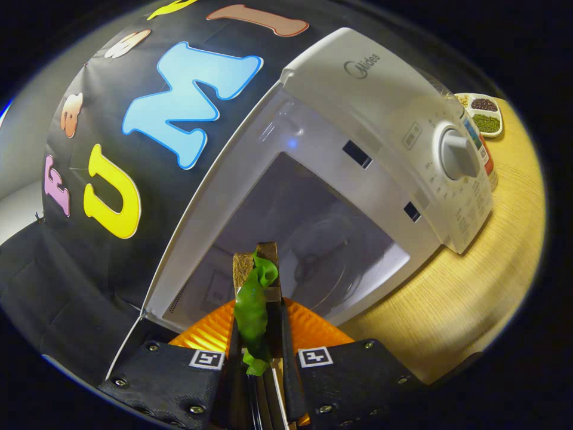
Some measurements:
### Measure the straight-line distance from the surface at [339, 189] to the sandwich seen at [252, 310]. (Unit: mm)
100 mm

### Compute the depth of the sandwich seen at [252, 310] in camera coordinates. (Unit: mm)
95 mm

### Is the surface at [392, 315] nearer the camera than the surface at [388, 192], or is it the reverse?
The surface at [388, 192]

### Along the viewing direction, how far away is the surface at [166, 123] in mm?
360 mm

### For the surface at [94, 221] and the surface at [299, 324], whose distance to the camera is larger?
The surface at [94, 221]

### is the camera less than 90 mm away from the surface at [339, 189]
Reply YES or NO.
NO

